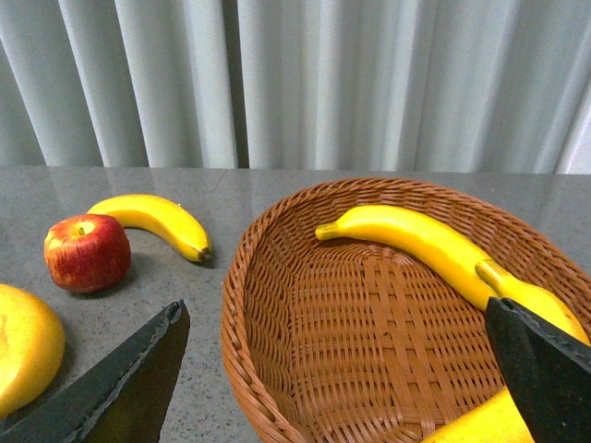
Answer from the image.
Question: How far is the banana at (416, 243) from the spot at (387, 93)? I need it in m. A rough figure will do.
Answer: 0.33 m.

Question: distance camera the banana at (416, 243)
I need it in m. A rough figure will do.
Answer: 0.35 m.

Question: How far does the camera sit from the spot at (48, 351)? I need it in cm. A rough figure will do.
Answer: 25 cm.

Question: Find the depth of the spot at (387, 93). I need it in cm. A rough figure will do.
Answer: 59 cm.

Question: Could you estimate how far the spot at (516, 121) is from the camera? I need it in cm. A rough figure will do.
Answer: 61 cm.

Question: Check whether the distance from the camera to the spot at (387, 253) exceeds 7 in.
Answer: Yes.

